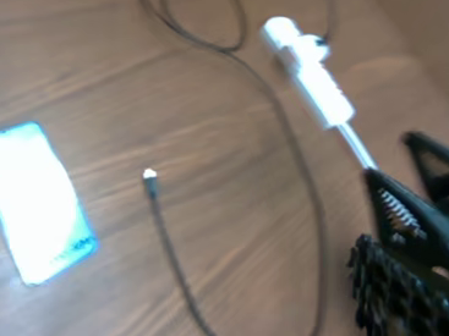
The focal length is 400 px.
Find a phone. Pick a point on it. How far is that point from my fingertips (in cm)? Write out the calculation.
Where the fingertips would meet: pixel (163, 257), depth: about 9.5 cm
Phone: pixel (48, 232), depth: about 40.1 cm
Forward = object depth - fingertip depth = 40.1 - 9.5 = 30.6 cm
Right of the fingertips: about -11.9 cm
Down from the fingertips: about 8.3 cm
Straight-line distance = sqrt(forward^2 + right^2 + down^2) = sqrt(30.6^2 + (-11.9)^2 + 8.3^2) = 33.9 cm
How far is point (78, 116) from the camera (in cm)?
48.0
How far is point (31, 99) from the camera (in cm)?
46.5
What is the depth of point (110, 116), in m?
0.498
